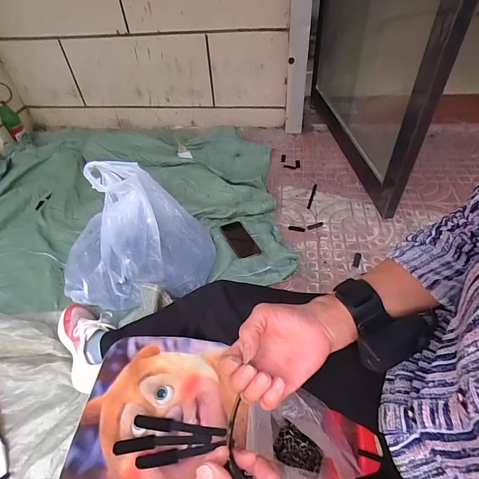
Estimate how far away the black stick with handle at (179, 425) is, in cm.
45.7
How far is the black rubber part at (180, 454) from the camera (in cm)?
42.4
